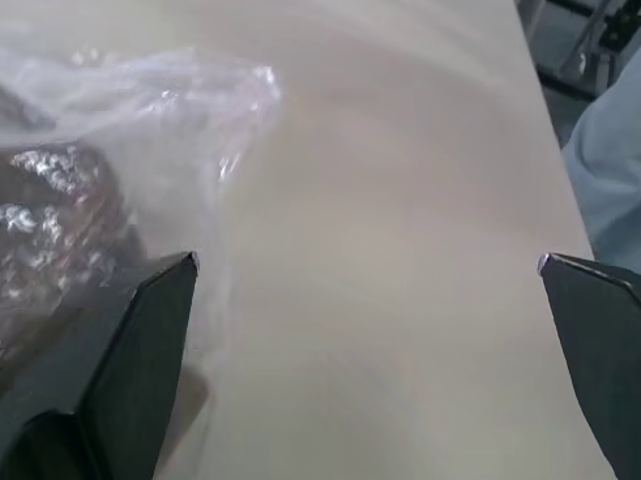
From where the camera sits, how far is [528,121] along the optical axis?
243 millimetres

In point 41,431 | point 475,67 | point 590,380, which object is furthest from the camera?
point 475,67

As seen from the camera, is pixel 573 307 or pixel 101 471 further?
pixel 573 307

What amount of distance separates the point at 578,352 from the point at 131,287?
0.251ft

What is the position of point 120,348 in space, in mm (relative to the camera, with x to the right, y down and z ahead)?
(-26, 14, 67)

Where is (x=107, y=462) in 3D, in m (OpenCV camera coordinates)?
(-0.026, 0.028, 0.063)

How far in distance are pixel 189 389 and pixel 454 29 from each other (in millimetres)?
260

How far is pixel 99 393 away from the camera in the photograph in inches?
2.43

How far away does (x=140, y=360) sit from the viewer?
2.85 inches

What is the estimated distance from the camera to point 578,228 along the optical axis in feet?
0.65

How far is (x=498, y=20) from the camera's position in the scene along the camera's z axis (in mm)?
318

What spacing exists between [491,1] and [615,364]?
0.32 metres

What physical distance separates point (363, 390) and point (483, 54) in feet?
0.72

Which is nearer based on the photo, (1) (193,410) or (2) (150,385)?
(2) (150,385)

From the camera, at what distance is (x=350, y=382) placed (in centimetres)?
12.9

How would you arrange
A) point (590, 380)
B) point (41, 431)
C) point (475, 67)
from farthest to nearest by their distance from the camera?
point (475, 67) → point (590, 380) → point (41, 431)

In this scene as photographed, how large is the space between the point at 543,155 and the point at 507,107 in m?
0.04

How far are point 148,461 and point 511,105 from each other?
0.23 meters

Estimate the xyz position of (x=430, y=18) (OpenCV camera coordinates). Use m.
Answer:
(0.063, -0.127, 0.295)

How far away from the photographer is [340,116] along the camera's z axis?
20.5 cm

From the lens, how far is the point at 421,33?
279 millimetres

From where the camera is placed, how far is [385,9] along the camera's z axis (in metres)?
0.29

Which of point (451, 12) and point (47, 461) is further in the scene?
point (451, 12)
